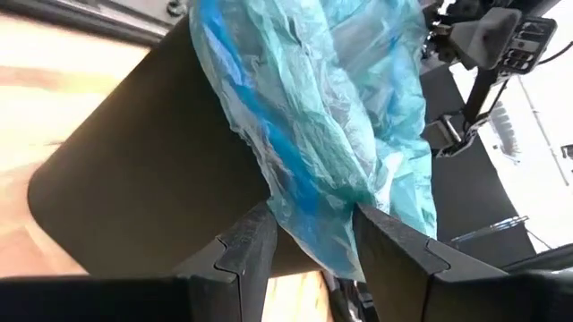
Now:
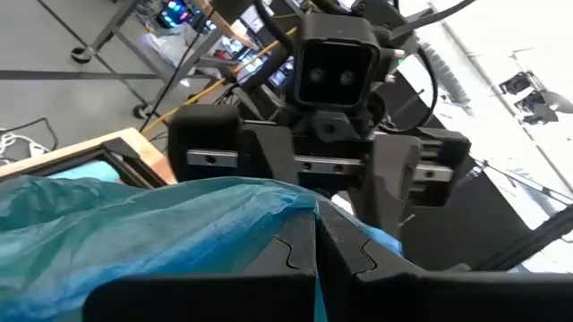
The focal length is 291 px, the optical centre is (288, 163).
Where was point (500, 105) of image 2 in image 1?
[556, 169]
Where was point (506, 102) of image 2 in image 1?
[561, 169]
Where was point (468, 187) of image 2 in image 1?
[500, 236]
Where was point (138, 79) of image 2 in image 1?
hidden
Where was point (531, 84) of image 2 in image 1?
out of view
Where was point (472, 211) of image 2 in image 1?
[497, 261]
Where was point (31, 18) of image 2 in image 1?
out of view
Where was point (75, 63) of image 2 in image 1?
[166, 16]
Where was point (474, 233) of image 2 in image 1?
hidden
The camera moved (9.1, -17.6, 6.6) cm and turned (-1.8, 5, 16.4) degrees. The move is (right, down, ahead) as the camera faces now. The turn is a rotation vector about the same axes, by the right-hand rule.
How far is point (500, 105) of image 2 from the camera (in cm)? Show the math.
Match in image 1: (556, 169)
Lens distortion: small
Without the rotation = (556, 169) rotated by (1.8, -5, -16.4) degrees = (504, 92)
Shift in y = 92 − 105 = -13 px
Pixels from centre = 92 − 163 = -71 px
Depth = (focal length × move down − pixels from centre × move ahead) / shift = (291 × (-17.6) − (-71) × 6.6) / (-13) = (-5121.6 − (-468.6)) / (-13) = -4653 / (-13) = 357.9 cm
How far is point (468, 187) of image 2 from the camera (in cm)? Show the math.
Match in image 1: (500, 236)
Lens distortion: small
Without the rotation = (500, 236) rotated by (1.8, -5, -16.4) degrees = (473, 167)
Shift in y = 167 − 187 = -20 px
Pixels from centre = 167 − 163 = 4 px
Depth = (focal length × move down − pixels from centre × move ahead) / shift = (291 × (-17.6) − 4 × 6.6) / (-20) = (-5121.6 − 26.4) / (-20) = -5148 / (-20) = 257.4 cm
